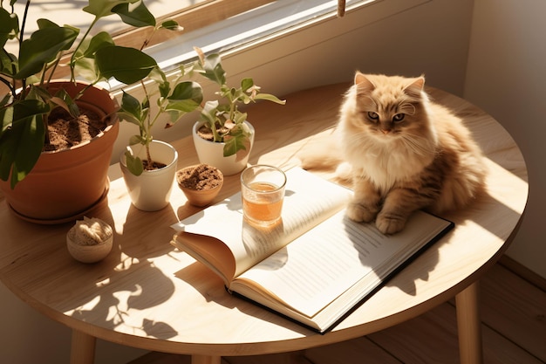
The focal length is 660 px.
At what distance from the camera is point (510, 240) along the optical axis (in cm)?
121

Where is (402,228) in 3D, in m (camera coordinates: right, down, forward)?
(0.24, 0.09, 1.21)

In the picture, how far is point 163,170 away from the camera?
124 cm

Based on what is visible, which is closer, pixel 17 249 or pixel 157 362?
pixel 17 249

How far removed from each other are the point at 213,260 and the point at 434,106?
62 centimetres

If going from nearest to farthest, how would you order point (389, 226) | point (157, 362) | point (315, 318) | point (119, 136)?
point (315, 318), point (389, 226), point (119, 136), point (157, 362)

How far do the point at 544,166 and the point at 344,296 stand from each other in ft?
3.56

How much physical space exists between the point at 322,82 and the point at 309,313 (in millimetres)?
900

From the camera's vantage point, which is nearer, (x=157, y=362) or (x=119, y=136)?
(x=119, y=136)

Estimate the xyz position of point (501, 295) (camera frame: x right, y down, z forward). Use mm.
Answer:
(700, 348, 2021)

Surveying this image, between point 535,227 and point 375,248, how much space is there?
1023 millimetres

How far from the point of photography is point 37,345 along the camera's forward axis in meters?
1.59

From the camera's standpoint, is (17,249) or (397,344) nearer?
(17,249)

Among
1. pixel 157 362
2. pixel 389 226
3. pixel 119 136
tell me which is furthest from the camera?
pixel 157 362

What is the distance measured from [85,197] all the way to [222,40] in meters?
0.58

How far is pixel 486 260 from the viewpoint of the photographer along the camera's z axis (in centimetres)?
115

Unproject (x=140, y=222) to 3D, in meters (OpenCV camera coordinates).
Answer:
(-0.26, 0.08, 1.27)

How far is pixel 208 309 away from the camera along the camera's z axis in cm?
107

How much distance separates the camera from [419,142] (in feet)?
4.03

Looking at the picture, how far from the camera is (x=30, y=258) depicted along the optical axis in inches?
46.2

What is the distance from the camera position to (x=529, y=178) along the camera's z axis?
1.94 meters

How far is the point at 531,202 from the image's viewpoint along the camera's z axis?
1.97 meters

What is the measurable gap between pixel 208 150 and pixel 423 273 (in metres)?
0.50
